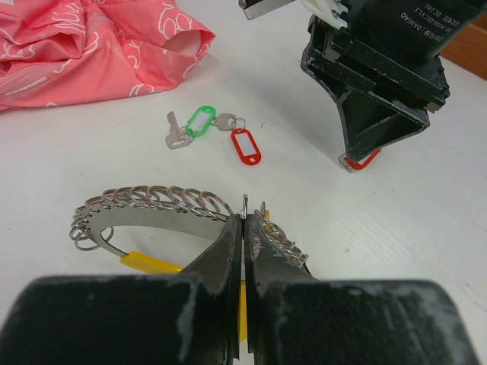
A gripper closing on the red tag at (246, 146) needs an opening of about two centimetres.
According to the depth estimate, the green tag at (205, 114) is thirty-three centimetres from the camera.
